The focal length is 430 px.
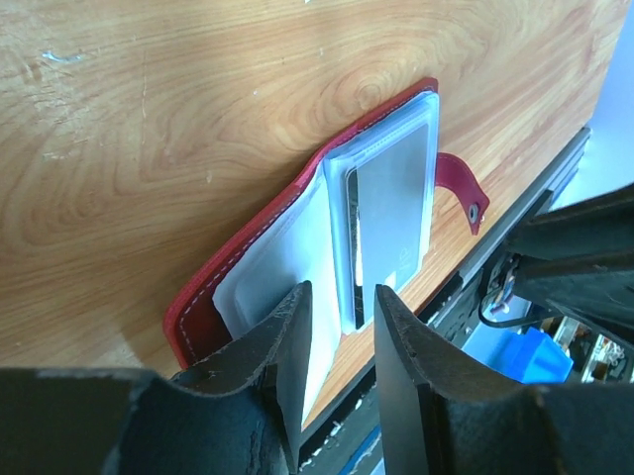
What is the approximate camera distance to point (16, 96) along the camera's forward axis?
3.17 inches

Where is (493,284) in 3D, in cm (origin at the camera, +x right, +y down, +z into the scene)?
(18.5, 4.9, 43.4)

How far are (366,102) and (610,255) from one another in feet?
0.33

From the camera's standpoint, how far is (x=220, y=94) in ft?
0.37

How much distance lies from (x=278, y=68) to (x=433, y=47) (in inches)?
3.67

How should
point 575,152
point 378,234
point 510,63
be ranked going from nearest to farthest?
point 378,234, point 510,63, point 575,152

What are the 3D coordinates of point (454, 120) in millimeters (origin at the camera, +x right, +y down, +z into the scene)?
(75, -64, 229)

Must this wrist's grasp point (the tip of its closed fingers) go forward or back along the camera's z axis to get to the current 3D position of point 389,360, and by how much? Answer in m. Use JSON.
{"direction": "back", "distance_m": 0.052}

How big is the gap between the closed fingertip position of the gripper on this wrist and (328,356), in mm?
57

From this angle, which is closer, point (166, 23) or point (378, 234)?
point (166, 23)

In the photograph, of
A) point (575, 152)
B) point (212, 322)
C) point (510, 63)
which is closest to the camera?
point (212, 322)

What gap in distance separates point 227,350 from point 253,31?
8.1 cm

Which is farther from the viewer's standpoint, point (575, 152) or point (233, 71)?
point (575, 152)

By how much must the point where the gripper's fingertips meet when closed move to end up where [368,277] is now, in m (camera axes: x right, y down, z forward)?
(0.014, -0.001, 0.041)

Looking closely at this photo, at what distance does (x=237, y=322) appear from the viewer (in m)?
0.12

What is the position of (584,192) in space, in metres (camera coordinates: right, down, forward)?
(0.461, -0.078, 0.702)

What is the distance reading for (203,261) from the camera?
0.13 metres

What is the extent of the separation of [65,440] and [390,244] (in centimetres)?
17.3

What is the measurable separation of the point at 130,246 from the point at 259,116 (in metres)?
0.05

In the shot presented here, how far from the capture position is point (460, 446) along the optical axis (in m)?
0.05

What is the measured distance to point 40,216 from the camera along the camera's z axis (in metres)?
0.09

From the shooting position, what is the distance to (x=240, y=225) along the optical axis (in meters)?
0.14

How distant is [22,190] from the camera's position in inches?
3.42

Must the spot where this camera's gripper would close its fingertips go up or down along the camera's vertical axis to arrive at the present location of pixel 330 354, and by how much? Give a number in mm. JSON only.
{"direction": "down", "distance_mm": 35}

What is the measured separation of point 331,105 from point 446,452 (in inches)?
4.71

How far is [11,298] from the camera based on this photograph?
0.305 ft

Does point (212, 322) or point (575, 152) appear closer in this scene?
point (212, 322)
